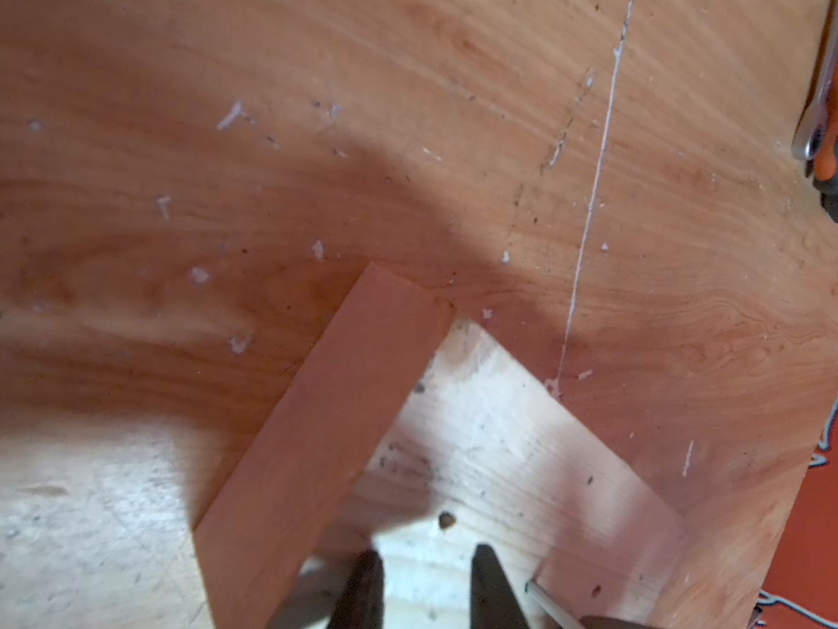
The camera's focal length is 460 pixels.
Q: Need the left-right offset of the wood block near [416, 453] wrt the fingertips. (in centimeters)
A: Best guess: 0.1 centimetres left.
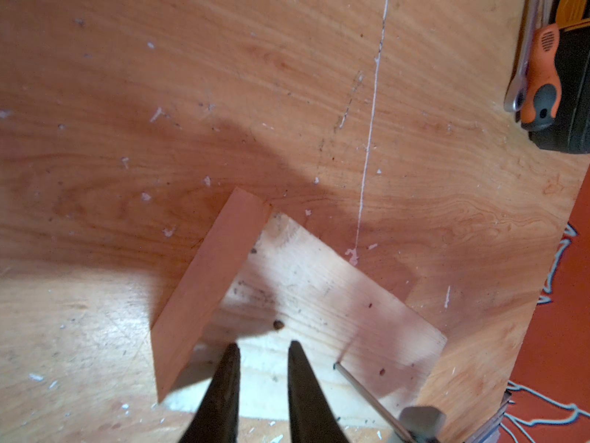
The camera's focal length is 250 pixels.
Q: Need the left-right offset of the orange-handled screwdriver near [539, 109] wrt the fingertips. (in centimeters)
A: Best guess: 26.4 centimetres right.
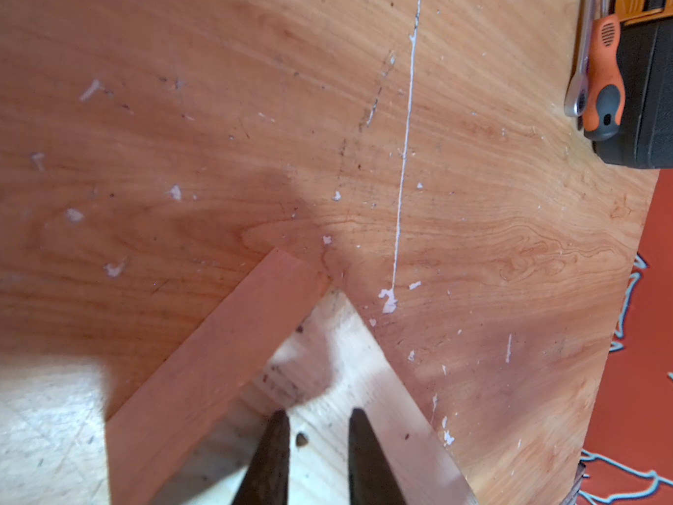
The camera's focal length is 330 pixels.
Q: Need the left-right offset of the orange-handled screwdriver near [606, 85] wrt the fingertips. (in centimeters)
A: Best guess: 22.2 centimetres right.
